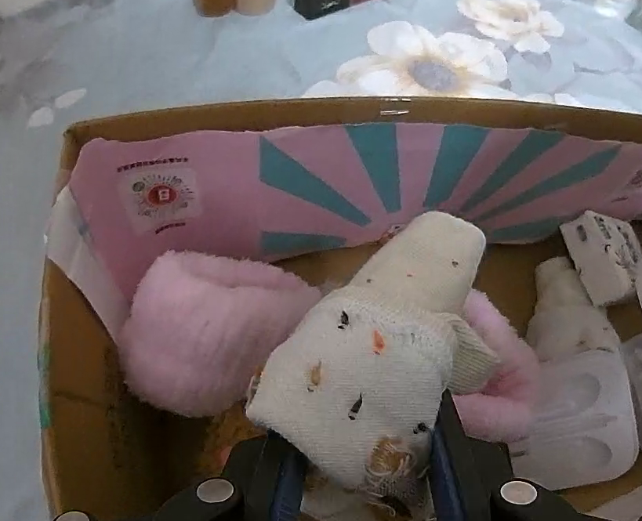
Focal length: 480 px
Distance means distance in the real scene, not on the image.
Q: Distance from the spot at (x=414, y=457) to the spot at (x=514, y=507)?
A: I'd say 0.030 m.
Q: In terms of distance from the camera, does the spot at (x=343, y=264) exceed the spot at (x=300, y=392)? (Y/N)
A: Y
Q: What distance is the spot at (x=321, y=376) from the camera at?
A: About 0.096 m from the camera.
